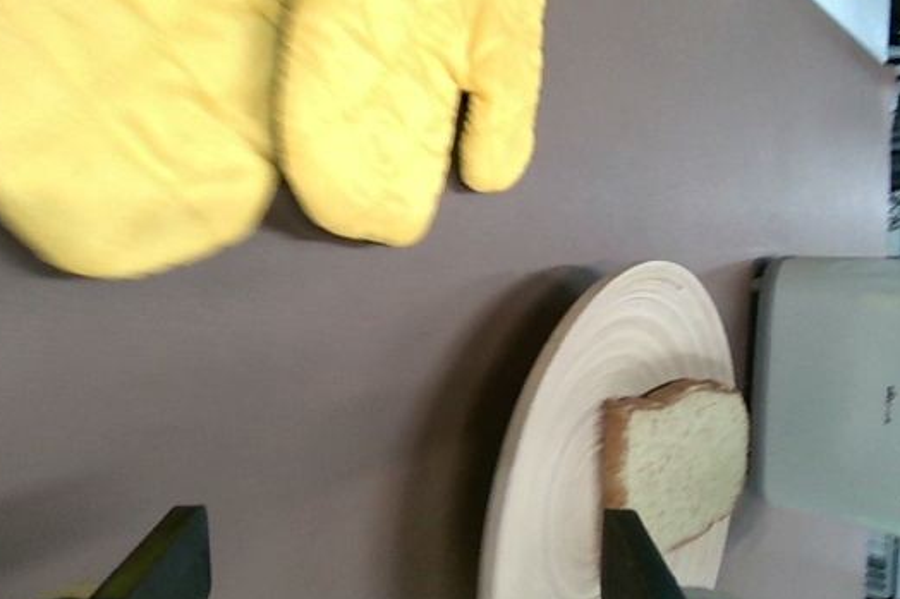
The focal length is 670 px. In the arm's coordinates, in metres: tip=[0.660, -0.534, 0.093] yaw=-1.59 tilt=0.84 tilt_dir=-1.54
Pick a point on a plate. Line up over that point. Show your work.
Plate: pixel (644, 330)
Spot straight below the gripper: (207, 469)
Gap right in the picture: about 0.280 m
Gap up in the picture: about 0.024 m
Picture right, in the arm's axes = (cos(yaw), sin(yaw)) = (cos(-1.59), sin(-1.59)) = (-0.019, -1.000)
Picture up, in the arm's axes = (-sin(yaw), cos(yaw)) = (1.000, -0.019)
Move = gap right * picture right + gap up * picture up = 0.280 * (-0.019, -1.000) + 0.024 * (1.000, -0.019) = (0.019, -0.280) m
New position = tip + move = (0.660, -0.534) + (0.019, -0.280) = (0.679, -0.814) m
Length of the move = sqrt(0.019^2 + (-0.280)^2) = 0.281 m
Lined up to begin with (within 0.02 m)? 0.281 >= 0.02, so no
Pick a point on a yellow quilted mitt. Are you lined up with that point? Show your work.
Yellow quilted mitt: pixel (103, 9)
Spot straight below the gripper: (207, 469)
Gap right in the picture: about -0.035 m
Gap up in the picture: about 0.143 m
Picture right, in the arm's axes = (cos(yaw), sin(yaw)) = (cos(-1.59), sin(-1.59)) = (-0.019, -1.000)
Picture up, in the arm's axes = (-sin(yaw), cos(yaw)) = (1.000, -0.019)
Move = gap right * picture right + gap up * picture up = -0.035 * (-0.019, -1.000) + 0.143 * (1.000, -0.019) = (0.144, 0.032) m
New position = tip + move = (0.660, -0.534) + (0.144, 0.032) = (0.804, -0.502) m
Length of the move = sqrt(0.144^2 + 0.032^2) = 0.148 m
Lined up (within 0.02 m)? 0.148 >= 0.02, so no
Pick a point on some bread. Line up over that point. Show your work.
Bread: pixel (672, 441)
Spot straight below the gripper: (207, 469)
Gap right in the picture: about 0.296 m
Gap up in the picture: about -0.048 m (measured in the arm's xy plane; from this camera angle, the point appears above the landing spot)
Picture right, in the arm's axes = (cos(yaw), sin(yaw)) = (cos(-1.59), sin(-1.59)) = (-0.019, -1.000)
Picture up, in the arm's axes = (-sin(yaw), cos(yaw)) = (1.000, -0.019)
Move = gap right * picture right + gap up * picture up = 0.296 * (-0.019, -1.000) + (-0.048) * (1.000, -0.019) = (-0.054, -0.295) m
New position = tip + move = (0.660, -0.534) + (-0.054, -0.295) = (0.606, -0.829) m
Length of the move = sqrt((-0.054)^2 + (-0.295)^2) = 0.300 m
Lined up to begin with (within 0.02 m)? 0.300 >= 0.02, so no
